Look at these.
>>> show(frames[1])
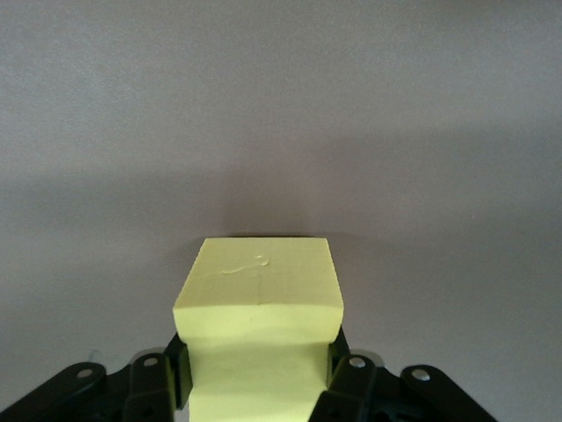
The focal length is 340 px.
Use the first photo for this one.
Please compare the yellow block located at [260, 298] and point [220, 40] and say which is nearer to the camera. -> yellow block located at [260, 298]
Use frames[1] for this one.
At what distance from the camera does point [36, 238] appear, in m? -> 0.188
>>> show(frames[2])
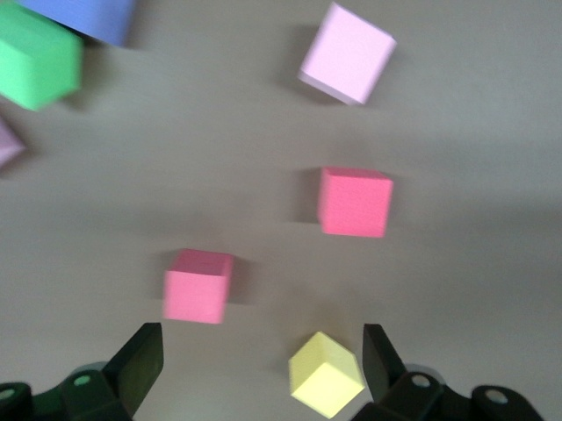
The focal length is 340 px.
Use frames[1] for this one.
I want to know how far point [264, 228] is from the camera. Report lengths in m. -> 0.188
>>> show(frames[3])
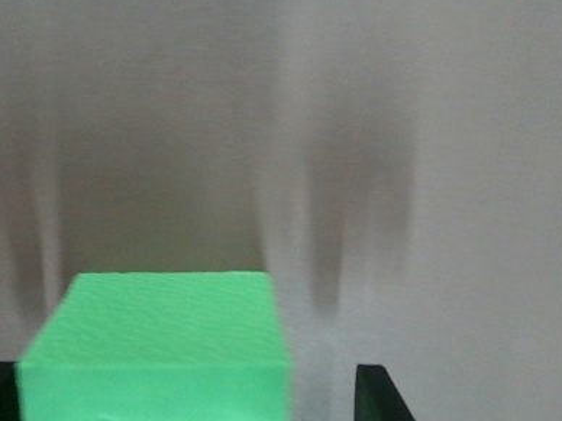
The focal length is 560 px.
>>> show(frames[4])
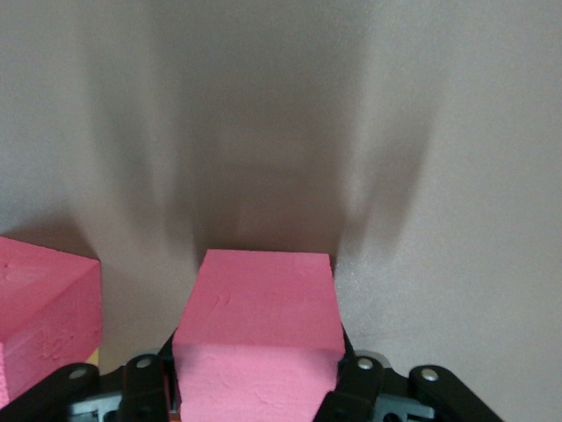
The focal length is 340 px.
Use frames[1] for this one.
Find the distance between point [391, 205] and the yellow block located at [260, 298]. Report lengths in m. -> 0.094
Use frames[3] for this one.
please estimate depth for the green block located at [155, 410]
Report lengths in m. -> 0.114
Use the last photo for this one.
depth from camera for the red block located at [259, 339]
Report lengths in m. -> 0.112
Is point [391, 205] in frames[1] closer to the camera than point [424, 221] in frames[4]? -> no
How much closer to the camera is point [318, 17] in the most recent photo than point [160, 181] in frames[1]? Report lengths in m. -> 0.052
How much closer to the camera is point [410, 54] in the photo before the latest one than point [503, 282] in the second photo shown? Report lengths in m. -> 0.261
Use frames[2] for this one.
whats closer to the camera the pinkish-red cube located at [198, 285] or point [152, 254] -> pinkish-red cube located at [198, 285]
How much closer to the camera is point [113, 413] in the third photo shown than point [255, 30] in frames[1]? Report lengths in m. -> 0.047
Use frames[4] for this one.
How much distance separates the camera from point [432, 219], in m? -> 0.153
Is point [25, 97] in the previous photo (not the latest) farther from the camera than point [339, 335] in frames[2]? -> no
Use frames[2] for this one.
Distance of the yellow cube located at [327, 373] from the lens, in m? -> 0.396
